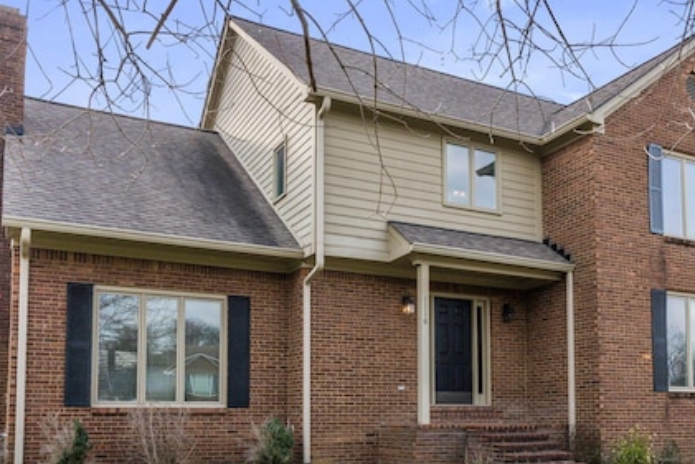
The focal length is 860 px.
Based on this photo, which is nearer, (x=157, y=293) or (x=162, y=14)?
(x=162, y=14)

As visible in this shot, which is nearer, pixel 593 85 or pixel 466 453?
pixel 593 85

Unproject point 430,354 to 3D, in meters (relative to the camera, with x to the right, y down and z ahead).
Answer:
(1.29, 1.91, 13.41)

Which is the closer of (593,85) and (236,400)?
(593,85)

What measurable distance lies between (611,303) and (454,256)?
2.64 metres

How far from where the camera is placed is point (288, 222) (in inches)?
527

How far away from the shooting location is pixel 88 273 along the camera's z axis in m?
11.7

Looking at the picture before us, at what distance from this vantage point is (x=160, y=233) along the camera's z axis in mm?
11760

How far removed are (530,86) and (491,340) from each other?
995 cm

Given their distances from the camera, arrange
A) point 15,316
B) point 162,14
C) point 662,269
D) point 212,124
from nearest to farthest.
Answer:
point 162,14 < point 15,316 < point 662,269 < point 212,124

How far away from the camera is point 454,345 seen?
44.9 ft

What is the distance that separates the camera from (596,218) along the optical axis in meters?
13.1

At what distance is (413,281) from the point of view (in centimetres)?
1332

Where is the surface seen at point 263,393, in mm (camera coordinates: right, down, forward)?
(-1224, 2362, 12641)

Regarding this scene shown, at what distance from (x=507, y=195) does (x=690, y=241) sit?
10.4 feet

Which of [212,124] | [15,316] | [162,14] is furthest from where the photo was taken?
[212,124]

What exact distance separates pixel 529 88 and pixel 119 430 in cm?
892

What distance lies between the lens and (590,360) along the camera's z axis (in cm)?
1286

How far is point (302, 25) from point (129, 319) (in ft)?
29.9

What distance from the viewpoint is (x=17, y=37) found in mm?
15140

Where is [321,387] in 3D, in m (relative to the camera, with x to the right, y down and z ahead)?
(-0.37, 2.21, 12.29)

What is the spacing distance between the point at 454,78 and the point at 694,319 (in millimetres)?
6640

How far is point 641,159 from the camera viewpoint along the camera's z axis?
1373 centimetres
